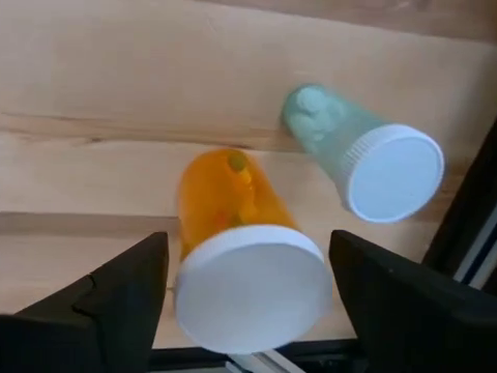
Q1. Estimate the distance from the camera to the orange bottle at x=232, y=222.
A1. That's 92mm.

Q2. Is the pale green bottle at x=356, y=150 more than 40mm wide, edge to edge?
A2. nope

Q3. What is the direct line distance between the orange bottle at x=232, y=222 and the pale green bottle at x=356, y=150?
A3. Roughly 37mm in a straight line.

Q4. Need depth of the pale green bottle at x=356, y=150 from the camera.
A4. Around 82mm.

